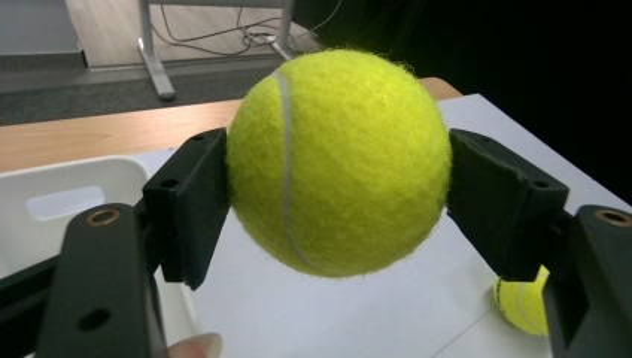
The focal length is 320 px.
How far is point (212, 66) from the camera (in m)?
1.92
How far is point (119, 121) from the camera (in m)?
0.40
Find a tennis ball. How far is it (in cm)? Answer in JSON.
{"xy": [339, 157], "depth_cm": 8.0}
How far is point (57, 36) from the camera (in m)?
1.54
